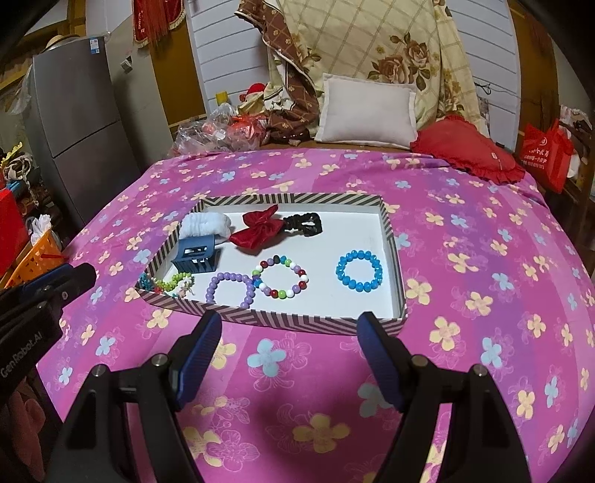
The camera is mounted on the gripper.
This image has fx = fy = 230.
Prompt: Could you estimate how far the red bow at column 260, row 230 is from the camera, in cm?
Response: The red bow at column 260, row 230 appears at a camera distance of 33.0 centimetres.

Prompt: How much is the distance from the striped tray at column 394, row 256 to the white scrunchie at column 205, row 224, in cm?
Response: Between the striped tray at column 394, row 256 and the white scrunchie at column 205, row 224, the distance is 27.8 centimetres.

Prompt: I want to know how far the black scrunchie at column 303, row 224 is from the camera. Answer in cm.
Response: From where the picture was taken, the black scrunchie at column 303, row 224 is about 36.8 centimetres away.

Prompt: Work out how far the black scrunchie at column 303, row 224 is from the red bow at column 260, row 230. Answer in cm.
Response: In the real scene, the black scrunchie at column 303, row 224 and the red bow at column 260, row 230 are separated by 7.7 centimetres, point to point.

Prompt: Is the striped tray at column 394, row 256 farther from the camera than the point at column 203, row 349, or is it the other way around?
Response: Seen from the camera, of the striped tray at column 394, row 256 and the point at column 203, row 349 the further one is the striped tray at column 394, row 256.

Prompt: Depth check: which is nearer the camera, the white scrunchie at column 205, row 224 or the point at column 207, row 385?
Response: Of the white scrunchie at column 205, row 224 and the point at column 207, row 385, the one in front from the camera's view is the point at column 207, row 385.

